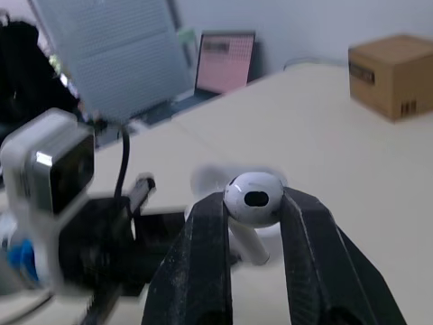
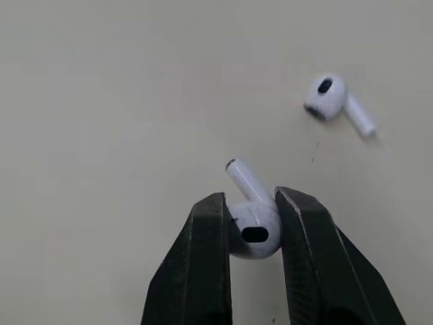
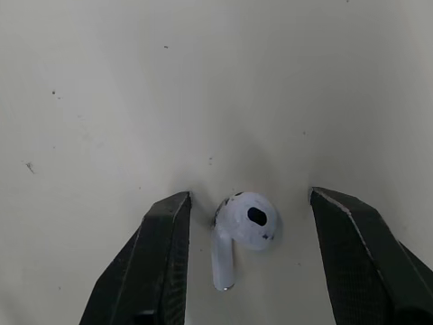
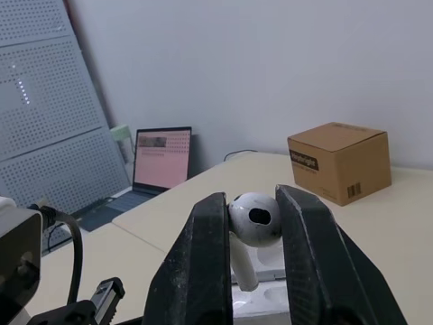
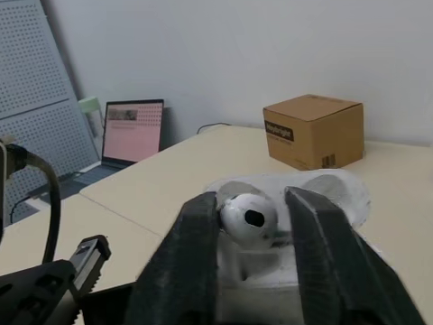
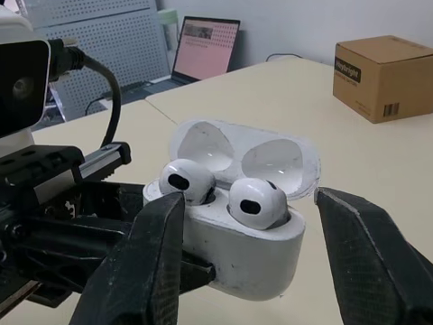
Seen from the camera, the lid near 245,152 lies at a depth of 12.0 centimeters.
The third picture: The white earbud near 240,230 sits 9.9 centimeters from the camera.
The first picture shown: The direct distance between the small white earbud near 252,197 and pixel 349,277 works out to 3.7 centimeters.
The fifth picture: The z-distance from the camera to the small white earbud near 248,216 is 9.1 centimeters.
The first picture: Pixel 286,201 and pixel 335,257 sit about 2.6 centimeters from each other.
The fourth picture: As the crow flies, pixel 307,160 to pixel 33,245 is 57.5 centimeters.
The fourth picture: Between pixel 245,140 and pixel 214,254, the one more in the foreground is pixel 214,254.
